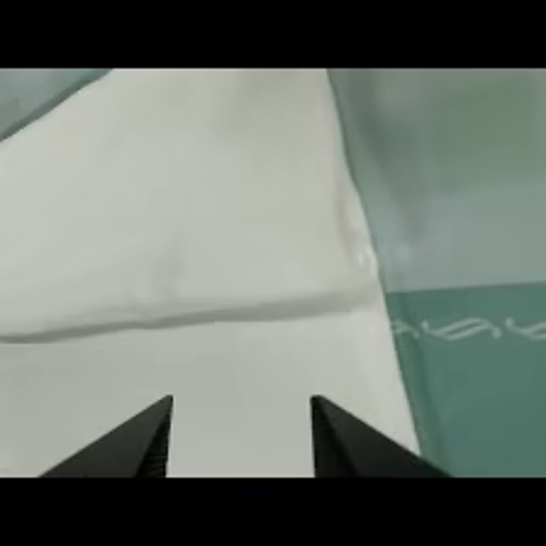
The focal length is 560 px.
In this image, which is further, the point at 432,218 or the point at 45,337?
the point at 45,337

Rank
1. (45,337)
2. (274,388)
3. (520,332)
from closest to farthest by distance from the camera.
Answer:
(520,332)
(274,388)
(45,337)

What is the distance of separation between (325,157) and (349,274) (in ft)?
0.19

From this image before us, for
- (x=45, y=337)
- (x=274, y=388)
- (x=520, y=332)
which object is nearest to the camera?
(x=520, y=332)

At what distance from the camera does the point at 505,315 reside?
23.2 centimetres

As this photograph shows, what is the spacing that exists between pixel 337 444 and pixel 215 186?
18.7 centimetres

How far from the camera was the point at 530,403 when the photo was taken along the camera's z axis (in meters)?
0.24

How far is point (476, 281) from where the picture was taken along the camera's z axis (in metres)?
0.24

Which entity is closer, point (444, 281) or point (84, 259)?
point (444, 281)

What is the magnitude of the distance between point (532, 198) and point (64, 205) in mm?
304

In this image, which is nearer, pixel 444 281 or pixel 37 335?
pixel 444 281

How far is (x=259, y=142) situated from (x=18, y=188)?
23.3cm

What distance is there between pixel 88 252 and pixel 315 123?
0.20 metres

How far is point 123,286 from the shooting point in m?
0.39

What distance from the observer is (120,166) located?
1.164 ft

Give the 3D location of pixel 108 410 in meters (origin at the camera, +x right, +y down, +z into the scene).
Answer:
(-0.102, 0.085, 0.443)

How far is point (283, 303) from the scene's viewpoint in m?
0.30

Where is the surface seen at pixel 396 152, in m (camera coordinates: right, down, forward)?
(0.069, -0.066, 0.242)

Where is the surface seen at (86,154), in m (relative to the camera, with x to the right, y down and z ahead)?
(-0.100, -0.099, 0.373)

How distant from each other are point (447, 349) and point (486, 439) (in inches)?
1.74

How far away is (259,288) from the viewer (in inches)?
12.32

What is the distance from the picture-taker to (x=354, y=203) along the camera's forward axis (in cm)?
26.2

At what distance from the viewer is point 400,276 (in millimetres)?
257
